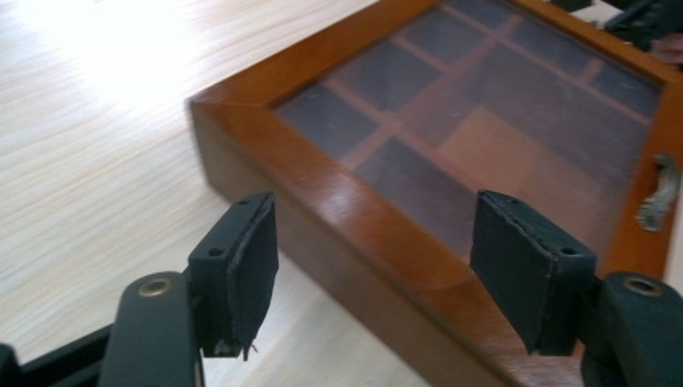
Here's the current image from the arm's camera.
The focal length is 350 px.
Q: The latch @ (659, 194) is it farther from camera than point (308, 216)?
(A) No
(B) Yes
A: B
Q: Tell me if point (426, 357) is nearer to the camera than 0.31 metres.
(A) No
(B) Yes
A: B
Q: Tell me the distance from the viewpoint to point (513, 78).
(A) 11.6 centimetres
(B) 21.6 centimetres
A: B
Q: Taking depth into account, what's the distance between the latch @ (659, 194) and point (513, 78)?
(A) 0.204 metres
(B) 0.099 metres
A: B
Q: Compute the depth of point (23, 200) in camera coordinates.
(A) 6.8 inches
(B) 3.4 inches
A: A
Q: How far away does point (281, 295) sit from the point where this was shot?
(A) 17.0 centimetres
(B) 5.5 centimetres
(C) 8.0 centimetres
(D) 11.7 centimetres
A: A
